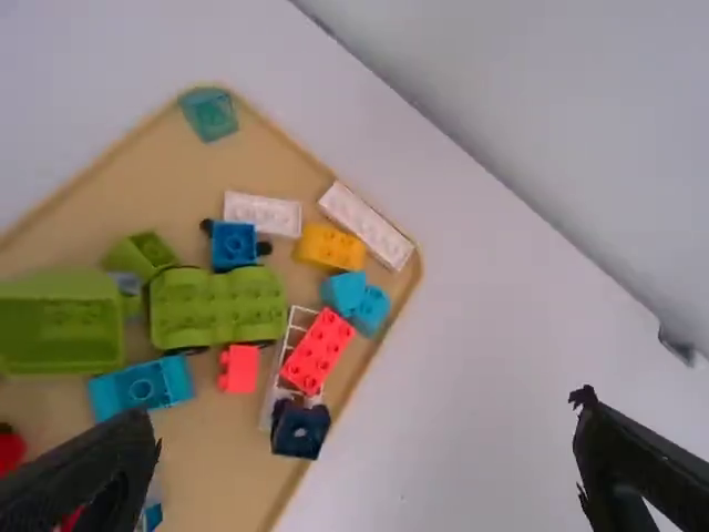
A curtain drawn sideways across the camera's view hides the yellow brick at (324, 244) sooner than the blue curved block at (153, 385). Was it drawn from the right or left?
Answer:
right
In the camera's view, which way would the yellow brick at (324, 244) need to slide to line up with the blue curved block at (153, 385): right or left?
Answer:
left
With y measured upward from the image's bottom edge, is the y of the blue curved block at (153, 385) greater than the y of the yellow brick at (324, 244)?
Answer:
no
